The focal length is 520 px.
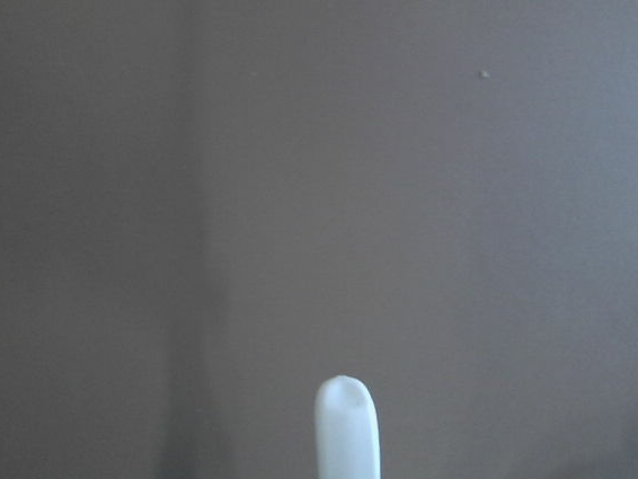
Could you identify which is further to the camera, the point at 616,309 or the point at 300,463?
the point at 616,309

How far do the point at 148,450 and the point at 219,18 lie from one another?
0.609 ft

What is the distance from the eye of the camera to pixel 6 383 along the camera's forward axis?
8.25 inches

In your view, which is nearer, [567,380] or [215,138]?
[215,138]

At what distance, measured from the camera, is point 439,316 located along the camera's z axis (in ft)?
0.814

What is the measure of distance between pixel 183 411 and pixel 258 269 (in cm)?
6.9

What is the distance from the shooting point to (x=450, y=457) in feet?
0.832

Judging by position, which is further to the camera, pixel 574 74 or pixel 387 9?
pixel 574 74

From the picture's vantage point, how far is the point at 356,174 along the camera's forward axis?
0.774 ft

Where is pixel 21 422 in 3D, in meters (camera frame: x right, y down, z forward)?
(-0.121, 0.074, 0.211)

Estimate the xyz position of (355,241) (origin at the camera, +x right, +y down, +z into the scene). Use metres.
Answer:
(0.017, 0.001, 0.238)

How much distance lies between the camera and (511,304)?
0.257 meters

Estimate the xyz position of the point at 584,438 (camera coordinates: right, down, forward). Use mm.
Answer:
(136, 102, 270)

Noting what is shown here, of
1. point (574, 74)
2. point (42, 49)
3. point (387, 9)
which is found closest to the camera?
point (42, 49)

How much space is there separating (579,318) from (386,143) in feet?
0.439

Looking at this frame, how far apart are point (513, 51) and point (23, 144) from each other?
0.723ft

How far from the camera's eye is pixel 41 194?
209 millimetres

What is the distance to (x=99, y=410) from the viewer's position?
0.218 metres

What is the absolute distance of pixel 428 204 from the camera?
0.244m

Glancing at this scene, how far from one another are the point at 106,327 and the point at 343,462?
0.126 metres

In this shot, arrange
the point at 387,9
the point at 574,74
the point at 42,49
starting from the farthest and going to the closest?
the point at 574,74, the point at 387,9, the point at 42,49

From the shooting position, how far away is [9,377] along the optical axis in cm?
21.0

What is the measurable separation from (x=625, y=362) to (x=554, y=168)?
0.357 ft
